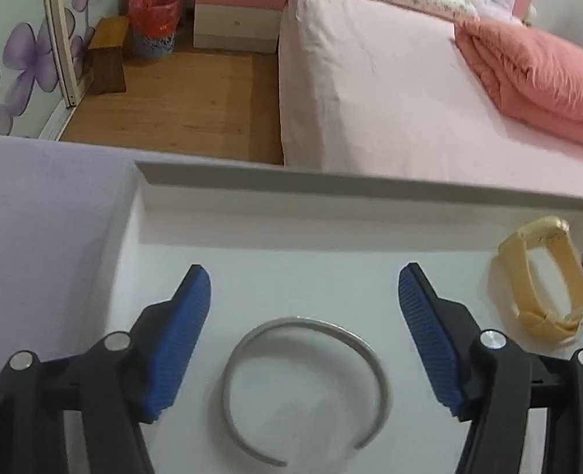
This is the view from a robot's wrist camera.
depth at the pink nightstand seen at (241, 0) (mm):
1361
far object the point at (430, 242) vs the red bin seen at (154, 23):
red bin seen at (154, 23)
the white tray seen at (365, 191)/the pink bed seen at (423, 84) closer to camera:
white tray
nearer of the cream-yellow watch seen at (547, 281) and the point at (452, 76):
cream-yellow watch seen at (547, 281)
camera-to-point at (34, 159) distance (mm):
179
the point at (404, 256) camera depth (mm):
189
farther of the point at (70, 4) and the point at (240, 372):
point at (70, 4)
depth at the point at (390, 41) (mm):
1026
